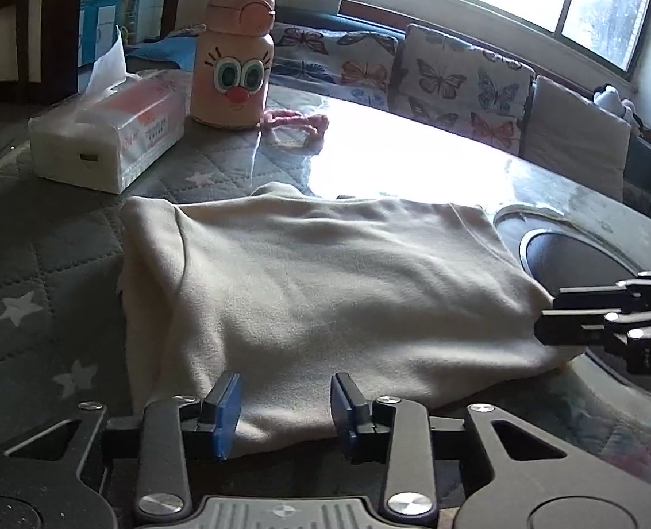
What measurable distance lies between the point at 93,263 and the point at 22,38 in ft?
8.33

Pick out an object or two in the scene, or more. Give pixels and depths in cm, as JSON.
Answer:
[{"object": "counter", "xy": [386, 168], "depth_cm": 43.0}, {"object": "cream garment", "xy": [329, 289], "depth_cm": 22.1}]

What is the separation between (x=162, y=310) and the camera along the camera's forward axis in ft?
0.61

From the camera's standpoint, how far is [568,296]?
0.772 ft

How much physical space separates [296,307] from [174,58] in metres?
1.26

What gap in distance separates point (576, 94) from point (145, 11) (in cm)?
345.8

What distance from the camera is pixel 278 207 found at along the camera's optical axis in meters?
0.27

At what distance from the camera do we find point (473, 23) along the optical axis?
2167mm

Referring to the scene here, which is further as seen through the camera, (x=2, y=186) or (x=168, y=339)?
(x=2, y=186)

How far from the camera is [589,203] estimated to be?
560mm

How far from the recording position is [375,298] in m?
0.22

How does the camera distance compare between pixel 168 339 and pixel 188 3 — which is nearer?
pixel 168 339

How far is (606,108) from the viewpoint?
175.1 cm

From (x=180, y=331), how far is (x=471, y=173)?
0.42 meters

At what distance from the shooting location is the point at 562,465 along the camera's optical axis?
0.07 m

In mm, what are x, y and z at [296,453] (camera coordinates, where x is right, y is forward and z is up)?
(-11, 167, -79)

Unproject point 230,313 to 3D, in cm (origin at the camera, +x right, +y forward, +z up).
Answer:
(-4.2, 18.3, -2.2)

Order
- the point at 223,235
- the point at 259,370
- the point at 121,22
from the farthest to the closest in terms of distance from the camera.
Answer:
the point at 121,22 → the point at 223,235 → the point at 259,370
